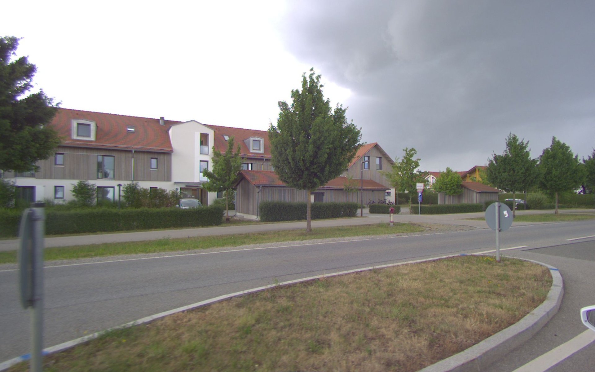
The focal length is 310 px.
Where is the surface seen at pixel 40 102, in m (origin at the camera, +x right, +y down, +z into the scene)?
(-8.26, -2.62, 9.71)

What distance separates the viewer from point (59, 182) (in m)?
27.5

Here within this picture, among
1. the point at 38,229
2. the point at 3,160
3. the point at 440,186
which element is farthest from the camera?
the point at 440,186

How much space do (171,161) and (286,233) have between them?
2381 centimetres

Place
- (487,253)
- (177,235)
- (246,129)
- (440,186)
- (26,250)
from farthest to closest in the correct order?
(246,129)
(440,186)
(177,235)
(26,250)
(487,253)

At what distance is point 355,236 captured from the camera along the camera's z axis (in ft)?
34.8

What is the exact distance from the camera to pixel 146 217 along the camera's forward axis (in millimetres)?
16578

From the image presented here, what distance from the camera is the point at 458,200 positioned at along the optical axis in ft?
100

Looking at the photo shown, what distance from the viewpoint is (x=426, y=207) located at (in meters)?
28.3

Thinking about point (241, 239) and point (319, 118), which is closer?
point (241, 239)

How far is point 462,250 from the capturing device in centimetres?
719

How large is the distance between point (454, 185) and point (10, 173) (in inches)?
1707

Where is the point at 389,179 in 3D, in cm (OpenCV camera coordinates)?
(1554, -152, 5316)

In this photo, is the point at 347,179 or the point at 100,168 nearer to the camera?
the point at 100,168

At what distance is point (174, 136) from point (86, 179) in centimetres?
889

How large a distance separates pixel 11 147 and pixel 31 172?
76.7ft

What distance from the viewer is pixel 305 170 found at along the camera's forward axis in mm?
13941

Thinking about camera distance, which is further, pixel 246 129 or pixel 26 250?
pixel 246 129

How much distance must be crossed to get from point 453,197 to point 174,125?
109ft

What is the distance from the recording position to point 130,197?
2823 centimetres

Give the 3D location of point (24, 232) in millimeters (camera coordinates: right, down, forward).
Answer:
(-12022, 1869, 13311)

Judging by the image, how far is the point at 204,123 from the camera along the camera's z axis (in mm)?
33615

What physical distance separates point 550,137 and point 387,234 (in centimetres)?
2730
